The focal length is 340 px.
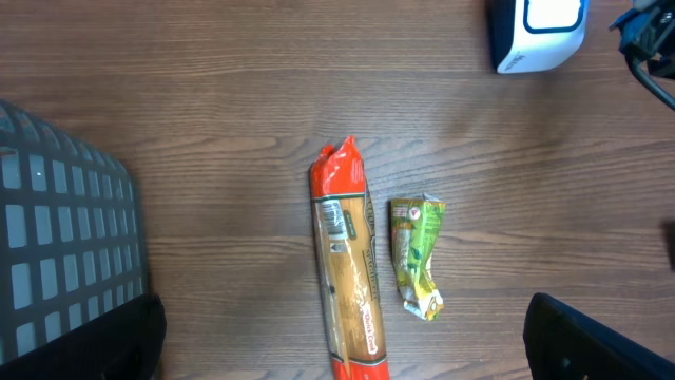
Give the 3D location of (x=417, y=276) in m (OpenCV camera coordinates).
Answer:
(0.083, 0.092, 0.371)

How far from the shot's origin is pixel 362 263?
37.7cm

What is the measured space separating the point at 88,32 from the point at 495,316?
0.626 meters

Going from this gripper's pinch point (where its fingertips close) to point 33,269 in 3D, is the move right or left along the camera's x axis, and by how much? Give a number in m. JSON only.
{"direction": "left", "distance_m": 0.188}

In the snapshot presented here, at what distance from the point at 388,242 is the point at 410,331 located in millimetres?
115

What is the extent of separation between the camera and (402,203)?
397 millimetres

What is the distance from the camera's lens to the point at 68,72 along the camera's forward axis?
0.419m

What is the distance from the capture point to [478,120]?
451mm

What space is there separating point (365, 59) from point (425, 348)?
14.81 inches

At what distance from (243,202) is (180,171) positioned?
0.085 meters

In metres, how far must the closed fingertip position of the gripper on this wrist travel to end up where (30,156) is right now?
0.243

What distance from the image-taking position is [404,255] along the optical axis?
380mm

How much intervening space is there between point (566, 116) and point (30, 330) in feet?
1.918

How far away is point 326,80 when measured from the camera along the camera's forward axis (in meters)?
0.441

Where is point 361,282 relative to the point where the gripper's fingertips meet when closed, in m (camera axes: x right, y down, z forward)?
(0.023, 0.066, 0.280)

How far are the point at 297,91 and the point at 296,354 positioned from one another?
32.6 cm

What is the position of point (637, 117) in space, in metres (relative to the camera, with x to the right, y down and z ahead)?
(0.410, -0.102, 0.468)

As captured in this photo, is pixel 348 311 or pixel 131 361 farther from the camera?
pixel 348 311

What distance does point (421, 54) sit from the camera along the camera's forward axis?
452mm

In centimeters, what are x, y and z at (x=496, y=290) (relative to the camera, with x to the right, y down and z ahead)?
(20.0, 12.8, 43.7)

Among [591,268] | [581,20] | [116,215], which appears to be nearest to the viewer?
[116,215]

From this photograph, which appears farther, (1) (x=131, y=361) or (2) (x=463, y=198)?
(2) (x=463, y=198)

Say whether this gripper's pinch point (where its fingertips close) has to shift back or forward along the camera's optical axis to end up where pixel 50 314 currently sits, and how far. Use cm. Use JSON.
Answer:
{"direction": "forward", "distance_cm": 12.3}

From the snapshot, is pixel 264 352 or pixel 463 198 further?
pixel 463 198

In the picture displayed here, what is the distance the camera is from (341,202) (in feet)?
1.226

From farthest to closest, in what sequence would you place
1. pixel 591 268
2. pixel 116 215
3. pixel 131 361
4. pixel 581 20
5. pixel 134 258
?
1. pixel 591 268
2. pixel 581 20
3. pixel 134 258
4. pixel 116 215
5. pixel 131 361

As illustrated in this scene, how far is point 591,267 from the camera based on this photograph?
1.470ft
